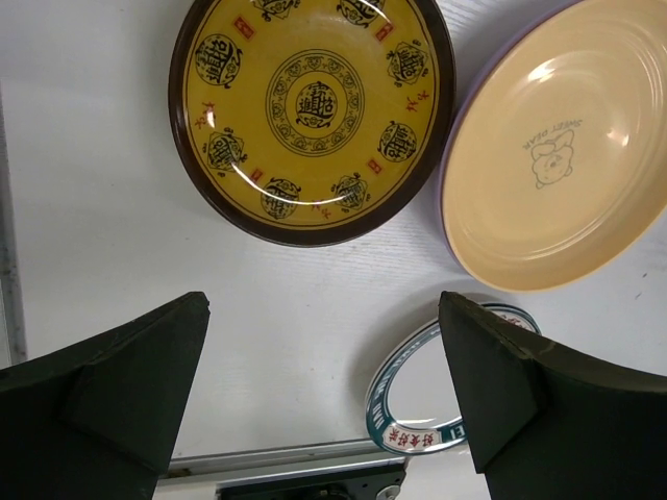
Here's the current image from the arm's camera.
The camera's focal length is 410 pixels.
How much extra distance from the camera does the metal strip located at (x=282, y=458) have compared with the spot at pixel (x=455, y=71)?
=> By about 5.4 inches.
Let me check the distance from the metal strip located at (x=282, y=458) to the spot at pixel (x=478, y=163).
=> I'd say 12.3 inches.
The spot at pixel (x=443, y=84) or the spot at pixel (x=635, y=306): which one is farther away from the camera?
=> Probably the spot at pixel (x=635, y=306).
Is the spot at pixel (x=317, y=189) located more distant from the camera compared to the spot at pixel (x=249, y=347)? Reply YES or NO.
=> NO
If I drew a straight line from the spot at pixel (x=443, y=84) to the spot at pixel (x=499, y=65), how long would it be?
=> Straight line: 1.2 inches.
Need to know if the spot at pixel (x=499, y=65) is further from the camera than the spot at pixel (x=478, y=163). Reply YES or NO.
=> NO
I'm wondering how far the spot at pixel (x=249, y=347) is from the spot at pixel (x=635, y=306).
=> ~16.1 inches
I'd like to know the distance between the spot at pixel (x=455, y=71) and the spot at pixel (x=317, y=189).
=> About 4.3 inches.
